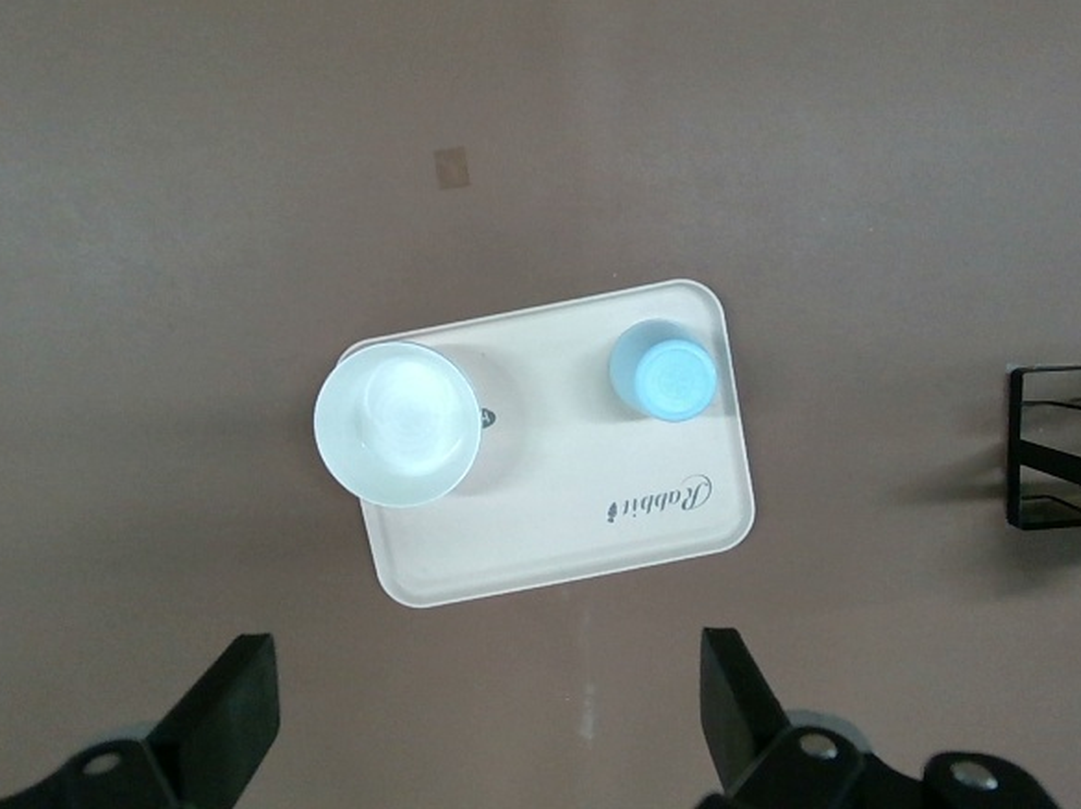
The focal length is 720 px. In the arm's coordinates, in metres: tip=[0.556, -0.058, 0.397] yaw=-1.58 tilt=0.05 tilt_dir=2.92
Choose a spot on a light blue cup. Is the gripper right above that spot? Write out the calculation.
Light blue cup: at (664, 374)
Where the gripper would land: (530, 383)
Error right in the image ~ 0.092 m
Error up in the image ~ 0.017 m
Image right, in the arm's axes = (cos(yaw), sin(yaw)) = (cos(-1.58), sin(-1.58)) = (-0.009, -1.000)
Image up, in the arm's axes = (-sin(yaw), cos(yaw)) = (1.000, -0.009)
Move = error right * image right + error up * image up = 0.092 * (-0.009, -1.000) + 0.017 * (1.000, -0.009) = (0.016, -0.092) m
New position = tip + move = (0.556, -0.058) + (0.016, -0.092) = (0.572, -0.150) m
Distance to move = sqrt(0.016**2 + (-0.092)**2) = 0.093 m
Lined up (within 0.02 m)? 0.093 >= 0.02, so no
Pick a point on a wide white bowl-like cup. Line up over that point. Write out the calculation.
Wide white bowl-like cup: at (400, 422)
Where the gripper would land: (530, 383)
Error right in the image ~ -0.100 m
Error up in the image ~ -0.024 m
Image right, in the arm's axes = (cos(yaw), sin(yaw)) = (cos(-1.58), sin(-1.58)) = (-0.009, -1.000)
Image up, in the arm's axes = (-sin(yaw), cos(yaw)) = (1.000, -0.009)
Move = error right * image right + error up * image up = -0.100 * (-0.009, -1.000) + (-0.024) * (1.000, -0.009) = (-0.023, 0.100) m
New position = tip + move = (0.556, -0.058) + (-0.023, 0.100) = (0.533, 0.042) m
Distance to move = sqrt((-0.023)**2 + 0.100**2) = 0.103 m
Lined up to begin with (within 0.02 m)? 0.103 >= 0.02, so no
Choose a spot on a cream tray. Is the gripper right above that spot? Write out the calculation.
Cream tray: at (551, 542)
Where the gripper would land: (530, 383)
Error right in the image ~ 0.014 m
Error up in the image ~ -0.129 m
Image right, in the arm's axes = (cos(yaw), sin(yaw)) = (cos(-1.58), sin(-1.58)) = (-0.009, -1.000)
Image up, in the arm's axes = (-sin(yaw), cos(yaw)) = (1.000, -0.009)
Move = error right * image right + error up * image up = 0.014 * (-0.009, -1.000) + (-0.129) * (1.000, -0.009) = (-0.129, -0.013) m
New position = tip + move = (0.556, -0.058) + (-0.129, -0.013) = (0.427, -0.071) m
Distance to move = sqrt((-0.129)**2 + (-0.013)**2) = 0.130 m
Lined up (within 0.02 m)? 0.130 >= 0.02, so no
